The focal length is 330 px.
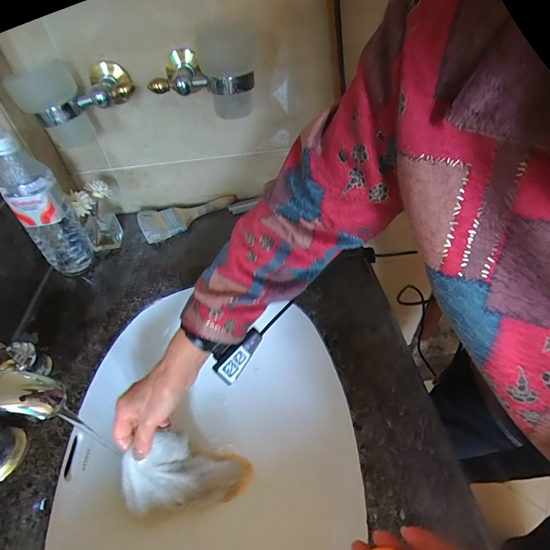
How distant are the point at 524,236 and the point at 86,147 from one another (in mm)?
629

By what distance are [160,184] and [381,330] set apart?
50.3 centimetres

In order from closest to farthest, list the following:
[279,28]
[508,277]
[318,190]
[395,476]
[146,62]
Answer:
[508,277], [318,190], [395,476], [279,28], [146,62]

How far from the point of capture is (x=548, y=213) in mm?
176

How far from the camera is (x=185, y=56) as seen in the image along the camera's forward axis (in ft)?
1.703

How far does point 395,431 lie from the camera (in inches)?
14.34

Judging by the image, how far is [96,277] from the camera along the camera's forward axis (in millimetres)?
571

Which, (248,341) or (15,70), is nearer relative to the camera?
(248,341)

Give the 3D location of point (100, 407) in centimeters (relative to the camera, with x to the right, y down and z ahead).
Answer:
(-23.8, 18.1, 45.4)

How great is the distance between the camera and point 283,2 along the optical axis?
45.1 centimetres

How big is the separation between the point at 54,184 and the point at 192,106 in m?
0.256

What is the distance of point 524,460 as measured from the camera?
35.0cm

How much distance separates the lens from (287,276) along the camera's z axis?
15.10 inches

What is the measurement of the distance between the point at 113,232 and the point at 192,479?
0.444m

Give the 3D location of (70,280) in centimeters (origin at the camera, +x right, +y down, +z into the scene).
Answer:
(-34.8, 1.0, 56.6)

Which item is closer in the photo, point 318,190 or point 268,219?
point 318,190

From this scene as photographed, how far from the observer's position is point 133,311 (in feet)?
1.701

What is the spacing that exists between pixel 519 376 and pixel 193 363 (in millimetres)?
305

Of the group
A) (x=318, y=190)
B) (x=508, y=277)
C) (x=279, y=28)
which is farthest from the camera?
(x=279, y=28)

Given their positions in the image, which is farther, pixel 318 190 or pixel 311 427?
pixel 311 427

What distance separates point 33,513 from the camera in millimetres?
339

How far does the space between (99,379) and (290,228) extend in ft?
1.120

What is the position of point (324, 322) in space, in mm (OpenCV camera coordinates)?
(72, 68, 477)
